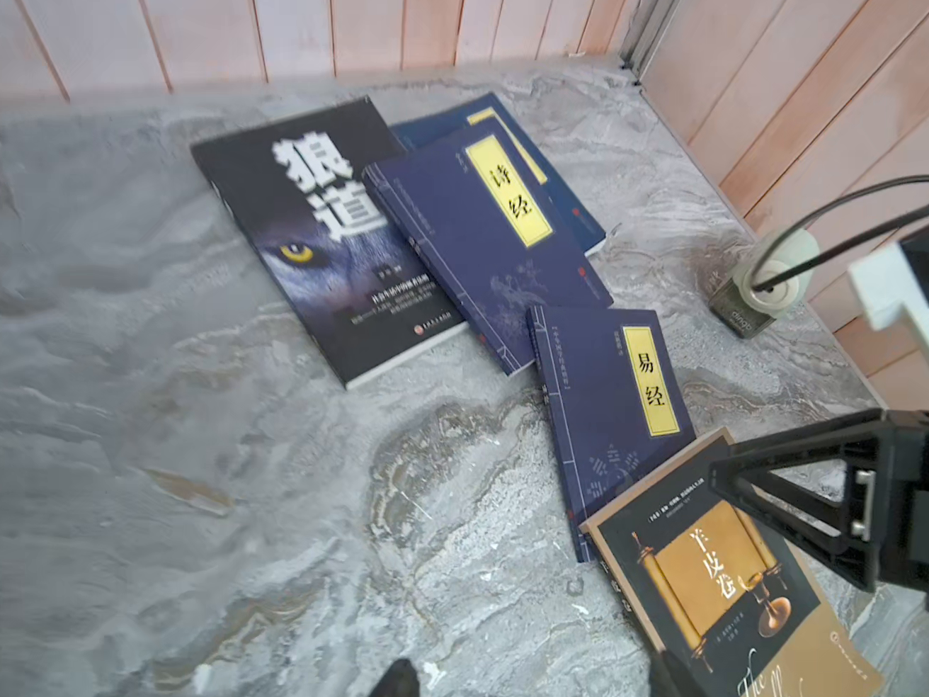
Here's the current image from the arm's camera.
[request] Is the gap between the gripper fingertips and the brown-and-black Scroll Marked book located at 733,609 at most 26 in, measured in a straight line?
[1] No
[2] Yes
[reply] 2
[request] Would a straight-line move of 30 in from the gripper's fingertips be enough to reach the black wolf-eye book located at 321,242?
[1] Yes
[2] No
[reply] 1
